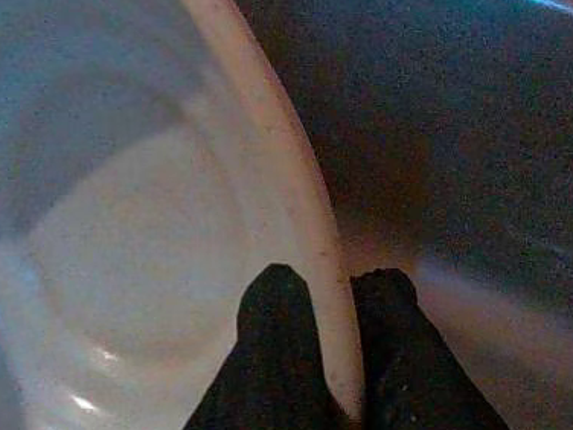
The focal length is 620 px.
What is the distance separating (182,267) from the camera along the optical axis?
12.5cm

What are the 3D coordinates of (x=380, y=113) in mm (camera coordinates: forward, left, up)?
(305, -47, 50)

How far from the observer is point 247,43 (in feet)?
0.212

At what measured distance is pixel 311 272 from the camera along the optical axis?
69 mm

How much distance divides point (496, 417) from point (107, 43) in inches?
3.56

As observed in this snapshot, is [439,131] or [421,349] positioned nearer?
[421,349]

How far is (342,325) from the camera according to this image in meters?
0.069

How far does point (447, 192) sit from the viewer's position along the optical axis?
317 mm

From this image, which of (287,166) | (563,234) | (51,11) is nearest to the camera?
(287,166)

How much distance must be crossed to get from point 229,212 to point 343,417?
0.054 m

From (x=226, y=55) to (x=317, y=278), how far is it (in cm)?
2.6

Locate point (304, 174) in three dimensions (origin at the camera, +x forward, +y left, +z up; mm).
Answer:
(66, -2, 4)

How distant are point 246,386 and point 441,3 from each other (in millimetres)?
245

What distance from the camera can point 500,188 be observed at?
0.306m

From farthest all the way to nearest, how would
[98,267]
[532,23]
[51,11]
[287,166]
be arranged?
[532,23] > [98,267] > [51,11] > [287,166]

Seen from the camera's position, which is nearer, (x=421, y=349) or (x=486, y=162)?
(x=421, y=349)

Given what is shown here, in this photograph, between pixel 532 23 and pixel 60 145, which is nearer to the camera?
pixel 60 145

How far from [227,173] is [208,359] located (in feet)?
0.145

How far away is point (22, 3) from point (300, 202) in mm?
80

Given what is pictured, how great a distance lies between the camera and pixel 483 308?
1.112ft

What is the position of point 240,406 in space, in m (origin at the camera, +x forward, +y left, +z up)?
(0.064, 0.005, -0.021)

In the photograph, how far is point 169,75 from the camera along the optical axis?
0.351 ft

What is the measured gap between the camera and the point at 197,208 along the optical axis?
11.8 centimetres
